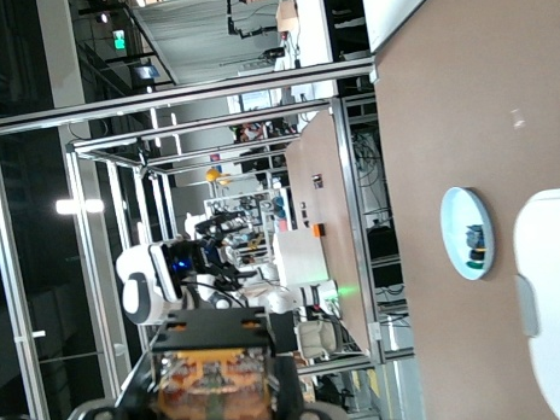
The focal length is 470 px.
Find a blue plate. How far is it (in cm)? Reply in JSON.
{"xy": [465, 222], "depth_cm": 90.0}
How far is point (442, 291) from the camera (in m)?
1.123
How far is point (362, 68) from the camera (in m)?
1.376
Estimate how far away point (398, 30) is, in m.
1.138
